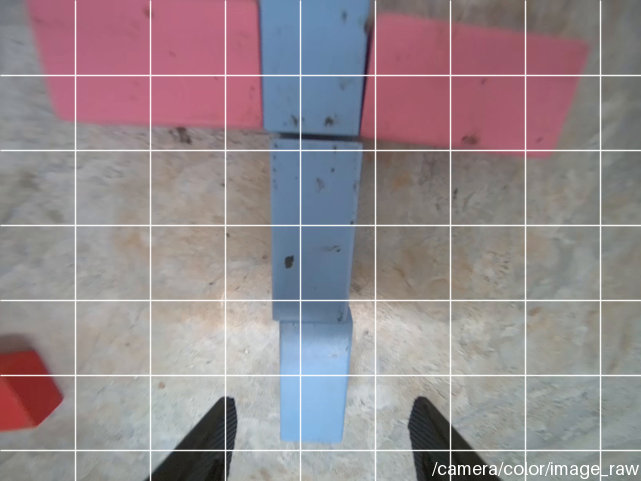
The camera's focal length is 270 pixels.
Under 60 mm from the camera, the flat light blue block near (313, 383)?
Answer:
no
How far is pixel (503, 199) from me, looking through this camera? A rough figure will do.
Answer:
105 mm
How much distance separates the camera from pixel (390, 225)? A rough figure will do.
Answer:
107 mm
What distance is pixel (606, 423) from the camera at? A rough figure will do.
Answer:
141 mm
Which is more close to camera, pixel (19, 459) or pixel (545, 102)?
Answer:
pixel (545, 102)
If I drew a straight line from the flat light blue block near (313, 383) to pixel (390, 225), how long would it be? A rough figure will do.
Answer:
69 mm
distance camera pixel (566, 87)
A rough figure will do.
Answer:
80 mm
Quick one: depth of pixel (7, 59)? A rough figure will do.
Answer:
89 mm
